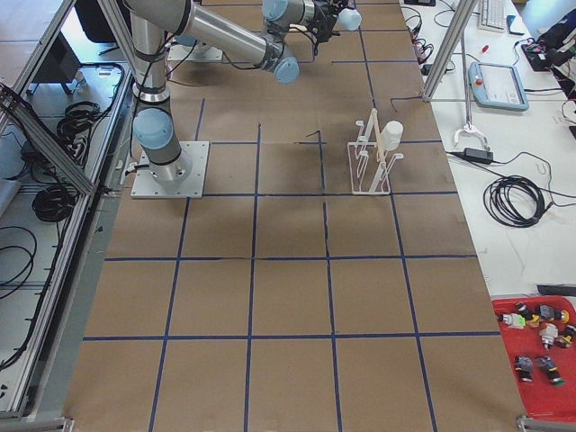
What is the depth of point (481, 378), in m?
0.89
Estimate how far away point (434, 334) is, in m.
0.94
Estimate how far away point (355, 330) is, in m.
0.95
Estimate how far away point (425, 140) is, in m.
1.30
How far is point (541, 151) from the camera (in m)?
1.36
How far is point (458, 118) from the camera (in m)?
1.46
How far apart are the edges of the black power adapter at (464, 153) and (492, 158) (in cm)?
11.2
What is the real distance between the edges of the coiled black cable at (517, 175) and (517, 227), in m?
0.23
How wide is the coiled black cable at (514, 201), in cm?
21.5
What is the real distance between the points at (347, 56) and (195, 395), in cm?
148.8
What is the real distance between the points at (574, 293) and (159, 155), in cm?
139.3
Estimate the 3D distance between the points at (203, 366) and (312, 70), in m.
1.27
